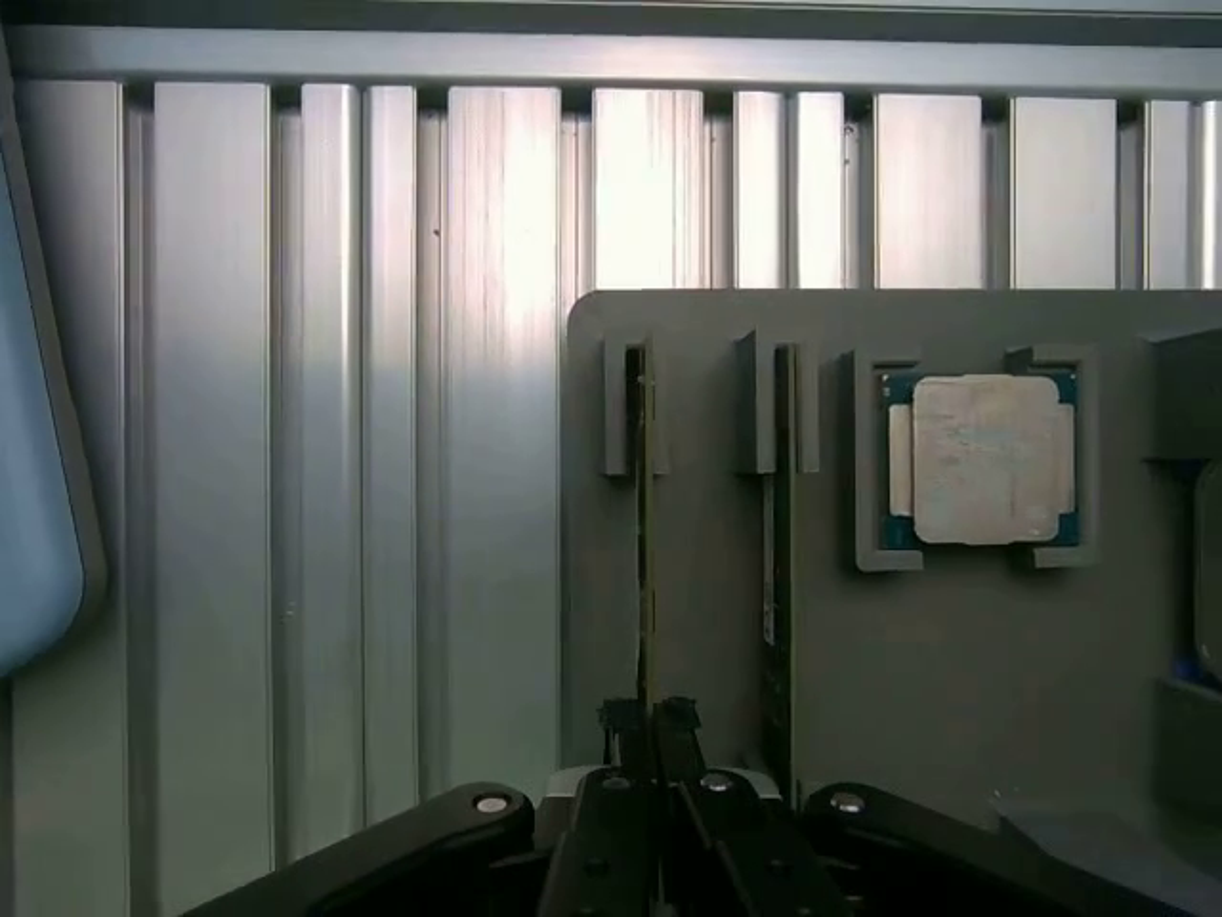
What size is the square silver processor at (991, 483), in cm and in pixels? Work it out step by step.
True size ≈ 4.3 cm
Endpoints: (991, 375), (991, 543)
Size in the image = 543 − 375 = 168 px
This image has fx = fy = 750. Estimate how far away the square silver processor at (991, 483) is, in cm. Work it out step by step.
Distance from the camera = focal length × true size ÷ size in the image = 750 × 4.3 ÷ 168 = 19.2 cm
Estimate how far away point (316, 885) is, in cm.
8.1
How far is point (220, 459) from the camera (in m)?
0.204
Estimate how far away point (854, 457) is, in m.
0.194
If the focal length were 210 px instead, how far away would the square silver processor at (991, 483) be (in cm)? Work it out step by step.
Distance from the camera = focal length × true size ÷ size in the image = 210 × 4.3 ÷ 168 = 5.4 cm
